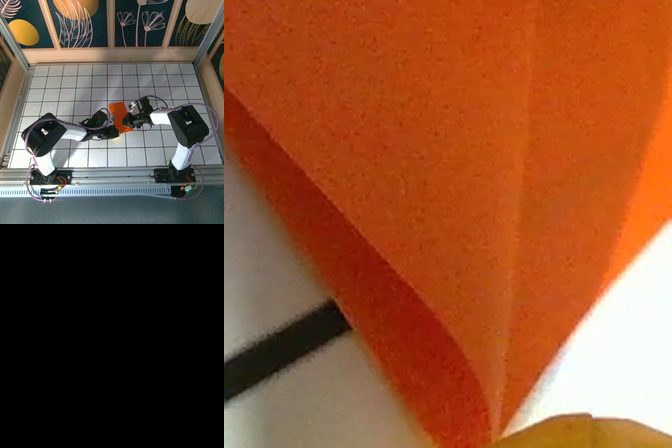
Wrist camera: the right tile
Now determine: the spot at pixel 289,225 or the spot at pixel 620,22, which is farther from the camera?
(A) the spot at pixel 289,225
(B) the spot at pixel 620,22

(B)

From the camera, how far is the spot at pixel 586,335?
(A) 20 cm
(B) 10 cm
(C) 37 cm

(B)

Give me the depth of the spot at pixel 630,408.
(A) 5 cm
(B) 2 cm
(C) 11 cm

(C)

